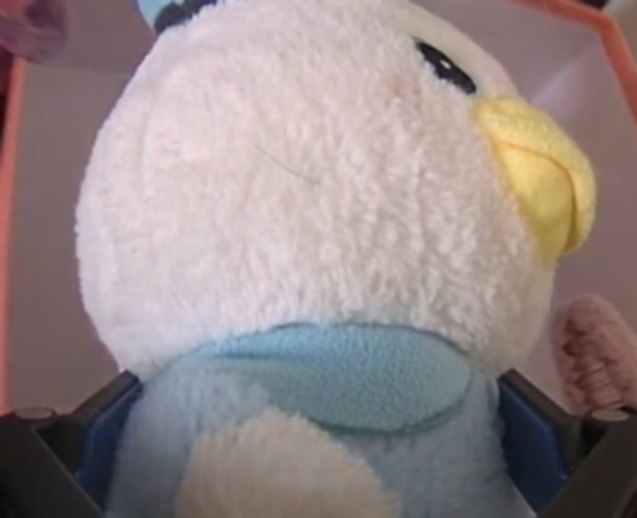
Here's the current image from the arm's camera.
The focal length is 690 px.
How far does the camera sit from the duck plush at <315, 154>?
10.8 centimetres

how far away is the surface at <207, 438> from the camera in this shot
10.2 centimetres

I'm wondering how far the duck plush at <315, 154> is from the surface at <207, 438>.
4.7 centimetres

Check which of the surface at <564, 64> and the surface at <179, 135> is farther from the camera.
the surface at <564, 64>

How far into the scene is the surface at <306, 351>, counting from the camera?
10.5 centimetres

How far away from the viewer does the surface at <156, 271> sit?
11.0 centimetres

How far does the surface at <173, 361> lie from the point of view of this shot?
11.1 centimetres

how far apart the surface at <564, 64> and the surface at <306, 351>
31.4 centimetres

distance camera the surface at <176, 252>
10.9 centimetres

